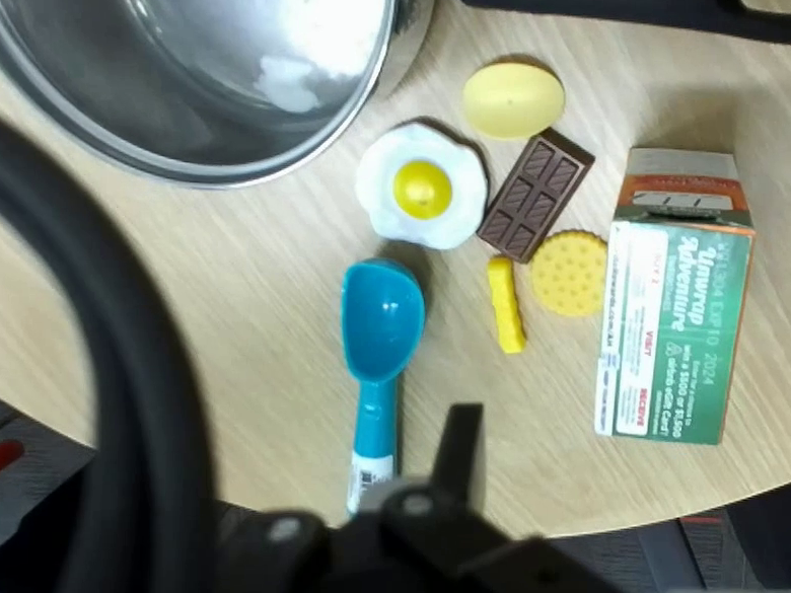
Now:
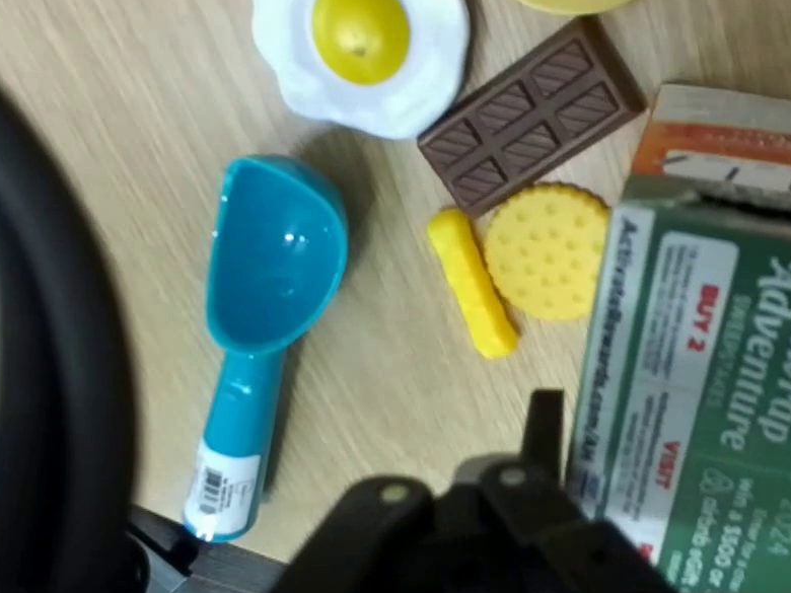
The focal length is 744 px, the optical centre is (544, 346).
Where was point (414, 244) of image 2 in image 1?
[461, 293]
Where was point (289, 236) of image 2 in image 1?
[385, 305]
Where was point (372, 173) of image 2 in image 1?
[430, 261]
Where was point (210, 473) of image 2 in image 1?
[364, 474]
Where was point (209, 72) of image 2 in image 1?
[318, 221]
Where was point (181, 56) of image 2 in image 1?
[299, 215]
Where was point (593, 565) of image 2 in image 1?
on the gripper
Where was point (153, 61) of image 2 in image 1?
[283, 222]
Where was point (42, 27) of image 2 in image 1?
[213, 219]
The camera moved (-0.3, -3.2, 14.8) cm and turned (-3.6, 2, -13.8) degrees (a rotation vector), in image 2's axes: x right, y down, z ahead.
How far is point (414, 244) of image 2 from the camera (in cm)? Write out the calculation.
Match in image 1: (461, 293)
Lens distortion: small
With the camera's turn undone = (461, 293) rotated by (3.6, -2, 13.8) degrees = (455, 224)
Disparity in x = 455 - 414 = 41 px
Pixels from centre = 455 - 544 = -89 px
Depth = (focal length · move right - pixels from centre · move ahead) / disparity = (744 · (-0.3) - (-89) · 14.8) / 41 = (-223.2 - (-1317.2)) / 41 = 1094 / 41 = 26.7 cm
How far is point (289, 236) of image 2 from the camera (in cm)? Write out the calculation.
Match in image 1: (385, 305)
Lens distortion: small
With the camera's turn undone = (385, 305) rotated by (3.6, -2, 13.8) degrees = (377, 217)
Disparity in x = 377 - 289 = 88 px
Pixels from centre = 377 - 544 = -167 px
Depth = (focal length · move right - pixels from centre · move ahead) / disparity = (744 · (-0.3) - (-167) · 14.8) / 88 = (-223.2 - (-2471.6)) / 88 = 2248.4 / 88 = 25.6 cm
